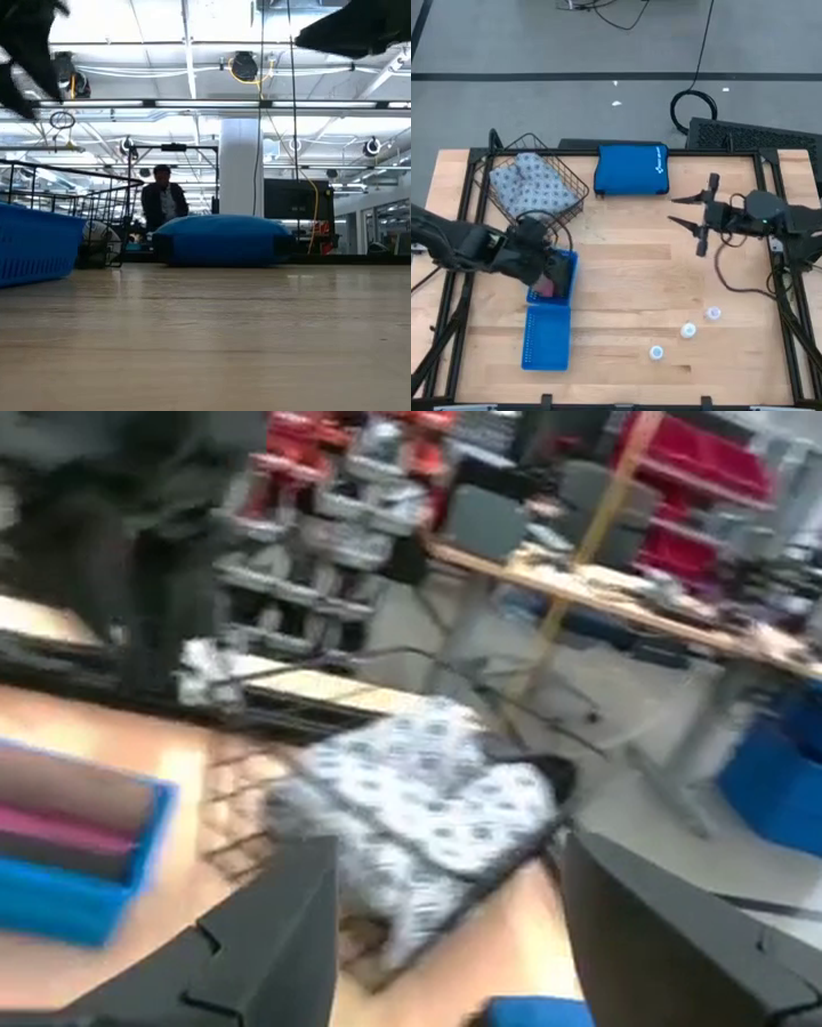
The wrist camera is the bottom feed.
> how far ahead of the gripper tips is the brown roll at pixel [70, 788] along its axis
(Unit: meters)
0.296 m
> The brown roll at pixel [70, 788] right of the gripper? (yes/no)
no
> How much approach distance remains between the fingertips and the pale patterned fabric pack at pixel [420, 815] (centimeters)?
37.6 cm
